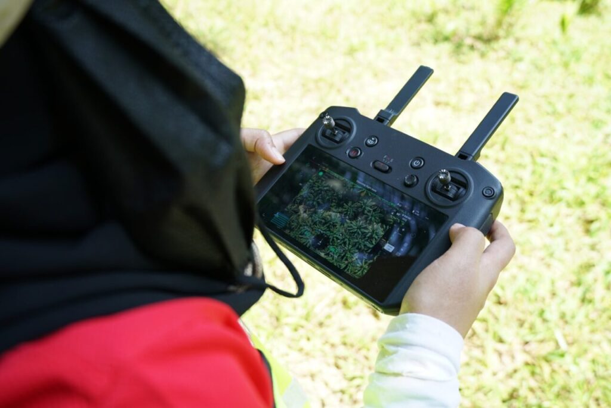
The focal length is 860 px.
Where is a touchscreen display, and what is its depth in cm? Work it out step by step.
Pixel: (349, 221)
Edges: (274, 186), (418, 254)
Apparent span = √((418 - 274)² + (254 - 186)²) = 159 px
Actual span ≈ 12.3 cm
Depth = focal length × actual span / apparent span = 860 × 12.3 / 159 = 66.5 cm
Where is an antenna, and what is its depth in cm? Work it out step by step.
Pixel: (487, 127)
Edges: (462, 159), (512, 94)
Apparent span = √((512 - 462)² + (159 - 94)²) = 82 px
Actual span ≈ 6.5 cm
Depth = focal length × actual span / apparent span = 860 × 6.5 / 82 = 68.2 cm
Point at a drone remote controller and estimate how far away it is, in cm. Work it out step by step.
Pixel: (379, 196)
Edges: (269, 227), (485, 169)
Apparent span = √((485 - 269)² + (227 - 169)²) = 224 px
Actual span ≈ 17.3 cm
Depth = focal length × actual span / apparent span = 860 × 17.3 / 224 = 66.4 cm
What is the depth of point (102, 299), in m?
0.432
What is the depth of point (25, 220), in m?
0.414
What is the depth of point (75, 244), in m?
0.425
